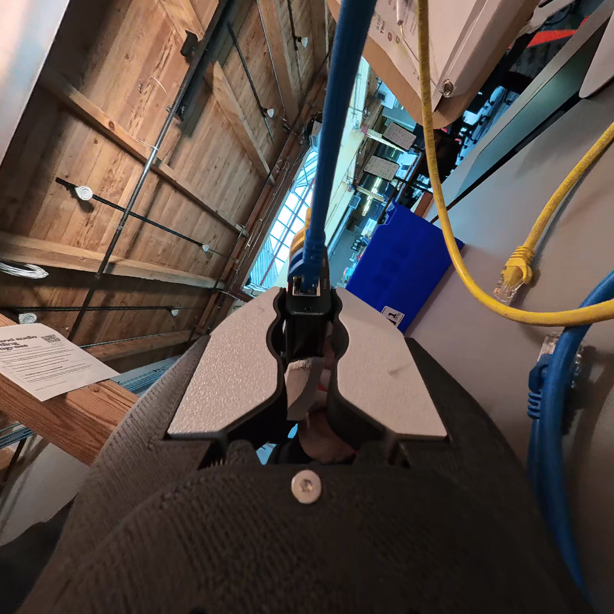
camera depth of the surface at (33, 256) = 2.10 meters
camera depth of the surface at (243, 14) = 3.15 meters
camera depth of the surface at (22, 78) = 1.07 meters
